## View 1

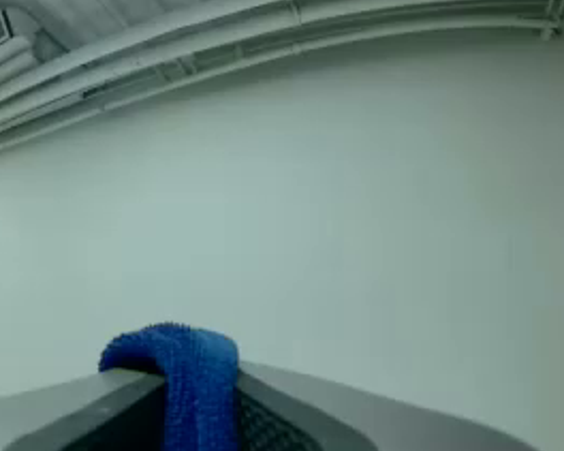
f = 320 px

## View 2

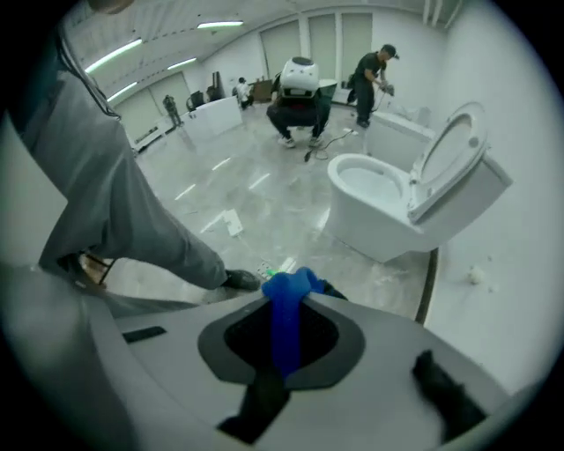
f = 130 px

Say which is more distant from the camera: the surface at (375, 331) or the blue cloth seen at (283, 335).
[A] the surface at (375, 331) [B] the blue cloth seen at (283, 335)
B
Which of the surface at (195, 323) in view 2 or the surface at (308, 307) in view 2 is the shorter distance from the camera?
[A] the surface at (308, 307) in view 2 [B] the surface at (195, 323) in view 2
B
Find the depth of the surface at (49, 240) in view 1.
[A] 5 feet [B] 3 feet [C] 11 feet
A
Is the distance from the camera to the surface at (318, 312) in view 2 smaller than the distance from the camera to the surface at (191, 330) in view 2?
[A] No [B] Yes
A
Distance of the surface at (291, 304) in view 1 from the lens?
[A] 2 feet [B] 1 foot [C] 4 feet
C
